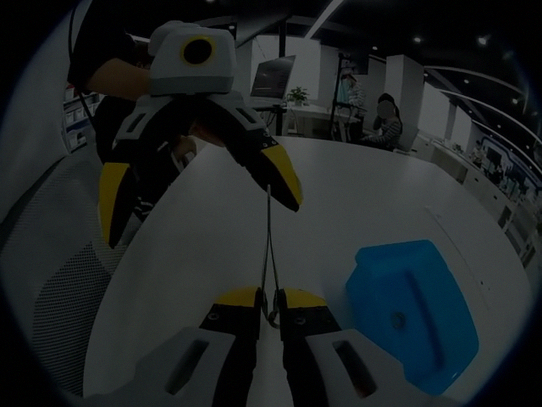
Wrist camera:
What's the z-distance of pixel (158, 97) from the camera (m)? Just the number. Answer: 0.110
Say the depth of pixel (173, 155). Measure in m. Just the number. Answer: 0.831
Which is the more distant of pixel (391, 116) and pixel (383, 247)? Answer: pixel (391, 116)
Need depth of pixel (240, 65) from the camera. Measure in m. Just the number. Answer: 3.219
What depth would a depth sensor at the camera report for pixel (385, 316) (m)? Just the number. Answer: 0.097
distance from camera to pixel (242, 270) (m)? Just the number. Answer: 0.186
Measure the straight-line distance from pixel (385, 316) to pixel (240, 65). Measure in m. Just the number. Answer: 4.707
